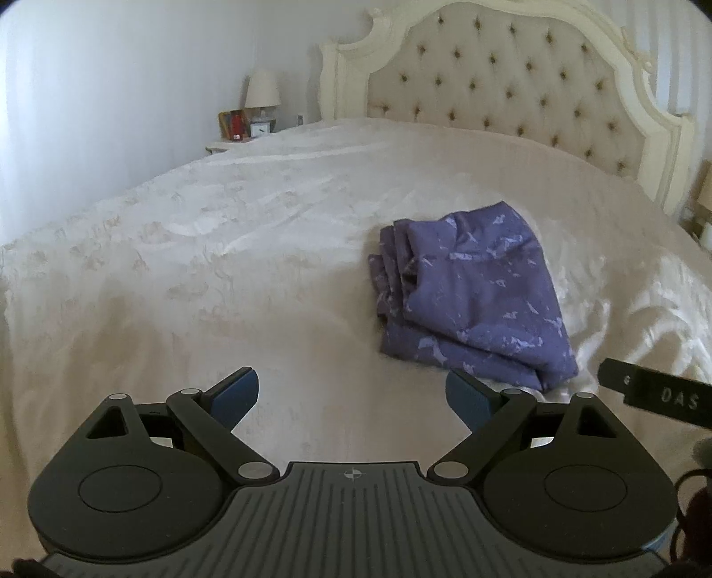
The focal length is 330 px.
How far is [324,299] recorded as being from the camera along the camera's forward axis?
37.0 cm

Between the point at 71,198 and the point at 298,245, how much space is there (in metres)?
1.302

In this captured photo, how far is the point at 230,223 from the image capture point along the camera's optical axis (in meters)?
0.517

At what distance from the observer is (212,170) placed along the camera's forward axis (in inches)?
30.35

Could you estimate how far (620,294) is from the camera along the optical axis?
357 mm

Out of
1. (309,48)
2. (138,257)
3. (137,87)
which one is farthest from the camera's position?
(309,48)

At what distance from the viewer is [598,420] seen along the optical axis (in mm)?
69

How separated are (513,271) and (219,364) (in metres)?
0.321

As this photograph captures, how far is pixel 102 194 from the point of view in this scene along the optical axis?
1.152m

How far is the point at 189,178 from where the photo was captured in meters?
0.711

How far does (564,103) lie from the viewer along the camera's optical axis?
93.6cm

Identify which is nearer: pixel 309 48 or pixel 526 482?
pixel 526 482

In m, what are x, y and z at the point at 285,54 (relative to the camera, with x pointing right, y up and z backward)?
(-0.370, 1.410, -1.507)

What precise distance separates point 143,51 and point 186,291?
1.500 meters

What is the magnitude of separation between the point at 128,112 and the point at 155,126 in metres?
0.184

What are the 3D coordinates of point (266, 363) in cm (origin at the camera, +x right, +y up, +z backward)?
(-7.4, -5.4, -28.8)

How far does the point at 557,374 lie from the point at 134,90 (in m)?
1.751

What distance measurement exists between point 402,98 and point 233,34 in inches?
42.06

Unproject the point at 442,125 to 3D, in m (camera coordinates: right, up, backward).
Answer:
(0.397, 0.761, -1.268)

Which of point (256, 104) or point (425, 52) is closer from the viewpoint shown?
point (425, 52)

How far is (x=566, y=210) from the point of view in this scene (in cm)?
64.0

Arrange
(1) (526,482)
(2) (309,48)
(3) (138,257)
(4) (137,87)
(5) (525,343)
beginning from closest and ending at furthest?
(1) (526,482) → (5) (525,343) → (3) (138,257) → (4) (137,87) → (2) (309,48)

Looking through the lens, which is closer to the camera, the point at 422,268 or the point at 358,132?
the point at 422,268
